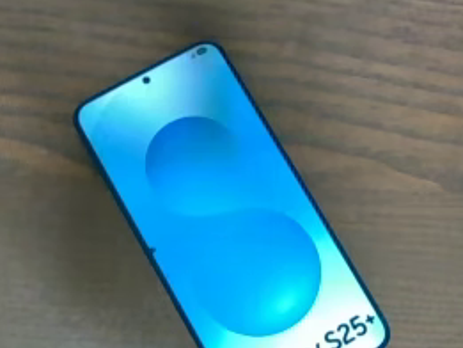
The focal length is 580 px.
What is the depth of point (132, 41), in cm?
27.2
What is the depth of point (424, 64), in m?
0.274
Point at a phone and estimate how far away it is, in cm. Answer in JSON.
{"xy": [282, 316], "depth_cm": 24.7}
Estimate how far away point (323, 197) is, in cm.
26.4
